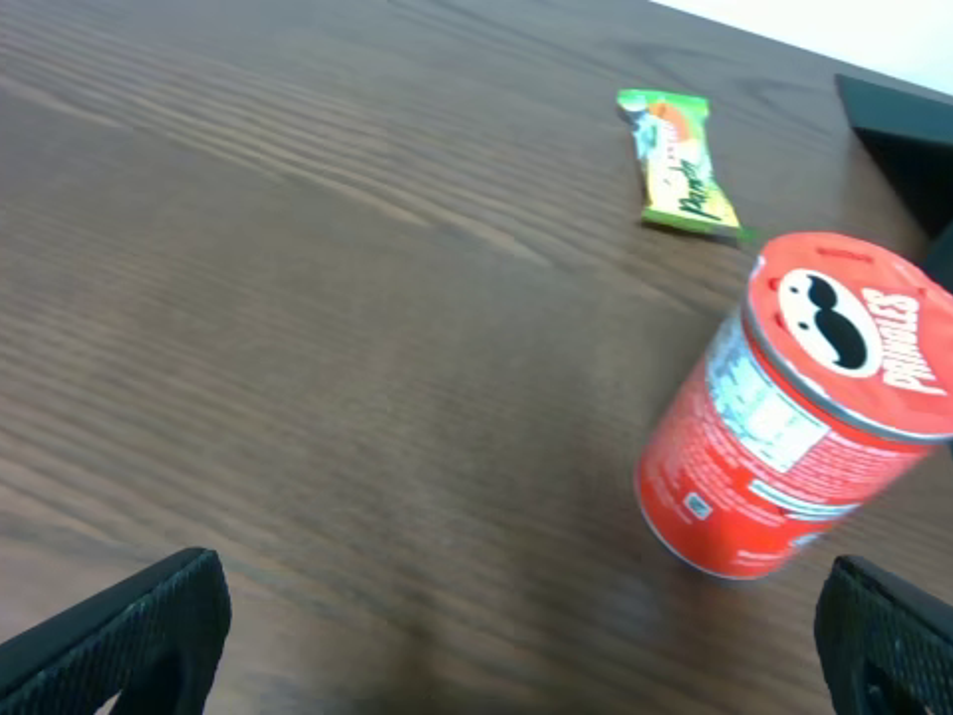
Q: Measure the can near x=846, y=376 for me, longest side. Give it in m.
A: approx. 0.115 meters
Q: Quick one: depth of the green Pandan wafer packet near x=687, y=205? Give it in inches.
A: approx. 12.9 inches
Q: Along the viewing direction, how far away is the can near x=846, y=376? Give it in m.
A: approx. 0.161 meters
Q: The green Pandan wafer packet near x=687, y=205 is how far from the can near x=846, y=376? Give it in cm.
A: approx. 18.7 centimeters
